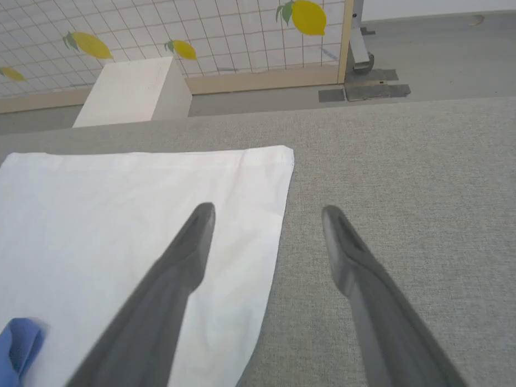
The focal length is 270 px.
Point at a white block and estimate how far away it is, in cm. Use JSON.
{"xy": [132, 91], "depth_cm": 72.3}
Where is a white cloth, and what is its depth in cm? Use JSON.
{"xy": [99, 221], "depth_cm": 25.3}
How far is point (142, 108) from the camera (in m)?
0.677
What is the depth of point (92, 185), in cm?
28.0
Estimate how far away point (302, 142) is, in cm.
27.8
